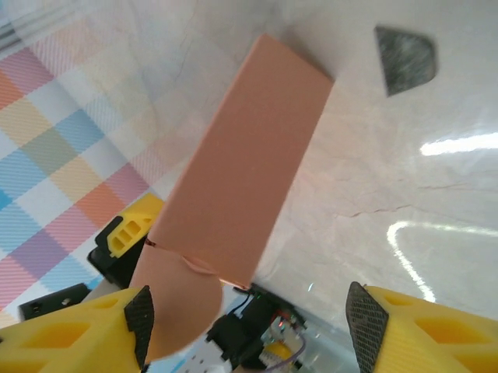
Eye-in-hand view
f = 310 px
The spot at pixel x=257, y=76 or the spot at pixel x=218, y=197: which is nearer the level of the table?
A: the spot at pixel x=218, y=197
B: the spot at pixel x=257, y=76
B
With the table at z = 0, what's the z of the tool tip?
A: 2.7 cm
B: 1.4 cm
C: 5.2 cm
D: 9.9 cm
D
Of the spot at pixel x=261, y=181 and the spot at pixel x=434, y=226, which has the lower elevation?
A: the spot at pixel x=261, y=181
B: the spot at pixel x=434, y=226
B
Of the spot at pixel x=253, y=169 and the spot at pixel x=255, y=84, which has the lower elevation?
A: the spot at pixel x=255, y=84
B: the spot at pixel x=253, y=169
A
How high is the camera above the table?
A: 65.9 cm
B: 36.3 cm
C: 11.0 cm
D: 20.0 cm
C
